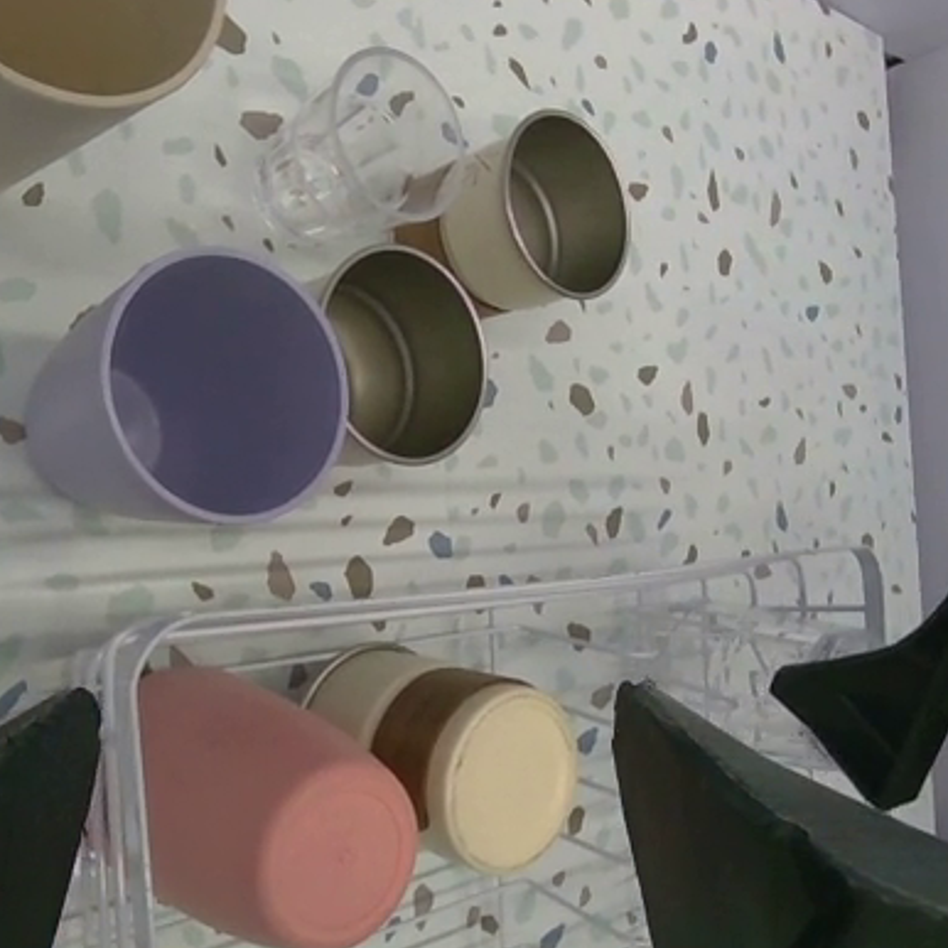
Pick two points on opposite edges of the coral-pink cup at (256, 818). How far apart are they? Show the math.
True size ≈ 6.3 cm
Opposite edges: (205, 922), (309, 713)
Size in pixels = sqrt((309 - 205)^2 + (922 - 713)^2) = 233 px
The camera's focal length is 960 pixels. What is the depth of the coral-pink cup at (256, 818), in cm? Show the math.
Depth = focal length * true size / size in pixels = 960 * 6.3 / 233 = 26.0 cm
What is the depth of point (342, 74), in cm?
34.4
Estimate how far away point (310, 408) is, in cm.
30.0
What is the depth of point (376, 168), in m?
0.412
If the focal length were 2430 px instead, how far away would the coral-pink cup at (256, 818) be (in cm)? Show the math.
Depth = focal length * true size / size in pixels = 2430 * 6.3 / 233 = 65.7 cm
